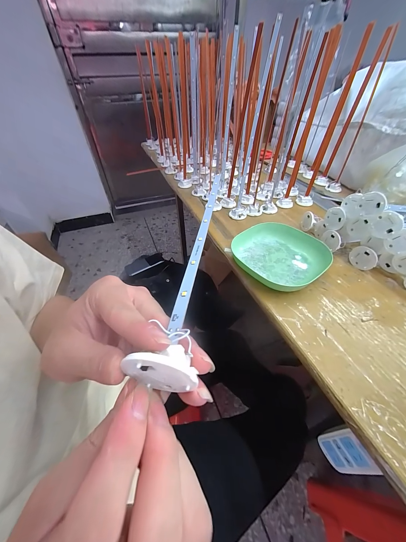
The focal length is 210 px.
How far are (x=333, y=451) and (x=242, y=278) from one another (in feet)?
1.054

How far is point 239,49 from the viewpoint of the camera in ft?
1.797

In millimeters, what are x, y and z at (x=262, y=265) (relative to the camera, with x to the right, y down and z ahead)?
(101, -11, 346)

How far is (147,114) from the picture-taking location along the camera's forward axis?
30.31 inches

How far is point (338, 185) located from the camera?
536 millimetres

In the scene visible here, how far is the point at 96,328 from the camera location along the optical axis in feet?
0.465

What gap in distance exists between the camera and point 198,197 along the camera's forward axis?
531mm

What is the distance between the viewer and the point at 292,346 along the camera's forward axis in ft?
0.854

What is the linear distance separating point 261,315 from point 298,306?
90.1cm

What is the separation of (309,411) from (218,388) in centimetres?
36.1

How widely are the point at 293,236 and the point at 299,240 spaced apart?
1.2 centimetres

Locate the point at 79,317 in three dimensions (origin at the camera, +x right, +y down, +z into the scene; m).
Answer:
(-0.084, 0.031, 0.140)

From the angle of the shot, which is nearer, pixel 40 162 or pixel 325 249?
pixel 325 249

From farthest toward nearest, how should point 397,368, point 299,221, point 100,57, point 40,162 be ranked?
point 100,57
point 40,162
point 299,221
point 397,368

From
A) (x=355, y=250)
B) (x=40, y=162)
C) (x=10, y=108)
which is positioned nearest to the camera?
(x=355, y=250)

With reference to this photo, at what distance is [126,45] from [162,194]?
1042 millimetres

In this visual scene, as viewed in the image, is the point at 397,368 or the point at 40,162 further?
the point at 40,162

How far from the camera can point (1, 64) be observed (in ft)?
3.135

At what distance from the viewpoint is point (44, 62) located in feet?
3.302

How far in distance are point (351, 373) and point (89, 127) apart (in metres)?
2.074

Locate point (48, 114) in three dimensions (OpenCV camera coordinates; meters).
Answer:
(-0.875, -0.889, 1.119)

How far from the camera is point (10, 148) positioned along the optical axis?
3.547ft

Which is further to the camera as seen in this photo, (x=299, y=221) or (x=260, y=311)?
(x=260, y=311)
